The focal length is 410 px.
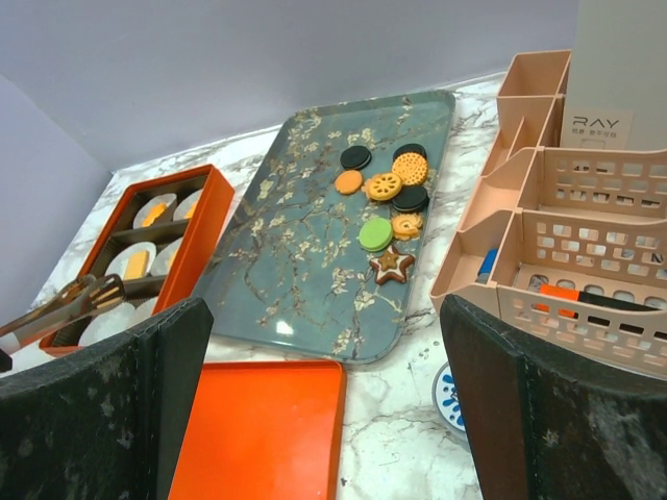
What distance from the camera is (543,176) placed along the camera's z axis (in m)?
0.413

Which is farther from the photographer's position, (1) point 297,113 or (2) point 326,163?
(1) point 297,113

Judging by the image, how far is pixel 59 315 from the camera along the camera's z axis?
44.3 centimetres

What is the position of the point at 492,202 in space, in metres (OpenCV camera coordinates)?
(0.173, -0.056, 0.453)

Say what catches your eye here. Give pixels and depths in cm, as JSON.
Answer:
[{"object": "brown star", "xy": [393, 265], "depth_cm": 46.3}]

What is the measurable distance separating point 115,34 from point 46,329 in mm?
514

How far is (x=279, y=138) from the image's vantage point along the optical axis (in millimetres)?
721

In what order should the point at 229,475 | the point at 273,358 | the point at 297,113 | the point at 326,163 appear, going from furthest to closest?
the point at 297,113, the point at 326,163, the point at 273,358, the point at 229,475

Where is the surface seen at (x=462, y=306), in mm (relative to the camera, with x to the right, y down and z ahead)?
(38, 16, 125)

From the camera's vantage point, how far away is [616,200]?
1.319ft

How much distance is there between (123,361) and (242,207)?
1.882 feet

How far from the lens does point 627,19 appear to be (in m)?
0.326

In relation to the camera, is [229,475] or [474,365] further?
[229,475]

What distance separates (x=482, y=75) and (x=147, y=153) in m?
0.701

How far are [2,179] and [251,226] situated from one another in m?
0.524

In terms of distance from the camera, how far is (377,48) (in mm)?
633

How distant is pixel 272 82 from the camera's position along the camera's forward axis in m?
0.711

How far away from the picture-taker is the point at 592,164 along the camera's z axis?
1.252ft
